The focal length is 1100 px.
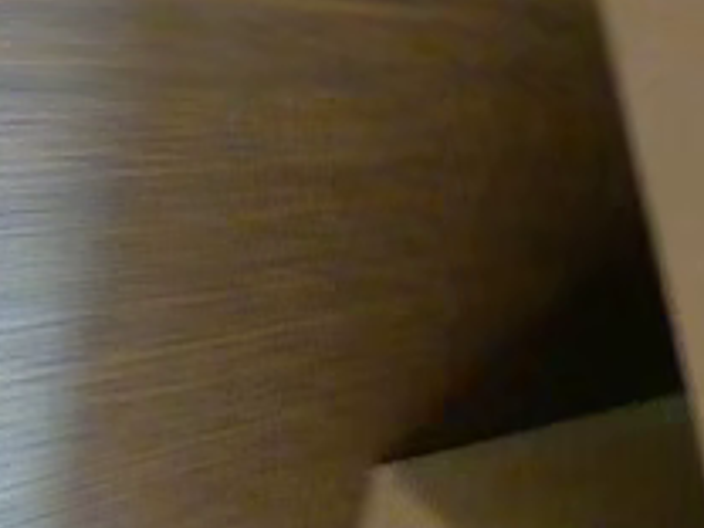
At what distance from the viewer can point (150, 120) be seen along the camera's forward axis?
15.2 cm

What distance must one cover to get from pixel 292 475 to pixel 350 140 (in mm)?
66

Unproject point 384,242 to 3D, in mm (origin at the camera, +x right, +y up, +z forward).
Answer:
(6, 4, 189)

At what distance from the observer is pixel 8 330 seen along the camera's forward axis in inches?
6.08

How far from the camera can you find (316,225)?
178 millimetres

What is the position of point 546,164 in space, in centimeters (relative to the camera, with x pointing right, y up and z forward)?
(3.7, 1.9, 20.4)

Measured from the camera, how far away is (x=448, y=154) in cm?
18.8

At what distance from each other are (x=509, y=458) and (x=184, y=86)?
11.2cm

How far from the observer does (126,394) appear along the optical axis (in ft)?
0.562

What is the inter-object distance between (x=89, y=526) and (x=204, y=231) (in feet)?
0.172

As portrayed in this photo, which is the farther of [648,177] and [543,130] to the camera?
[543,130]

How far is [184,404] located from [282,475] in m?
0.030

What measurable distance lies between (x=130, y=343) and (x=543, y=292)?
0.090m

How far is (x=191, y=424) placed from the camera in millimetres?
182

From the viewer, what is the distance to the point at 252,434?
0.191 m

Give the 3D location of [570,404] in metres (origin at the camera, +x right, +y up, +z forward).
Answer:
(0.050, -0.032, 0.248)

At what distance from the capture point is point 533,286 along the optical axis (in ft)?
0.719

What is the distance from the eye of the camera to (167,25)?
14.7 cm
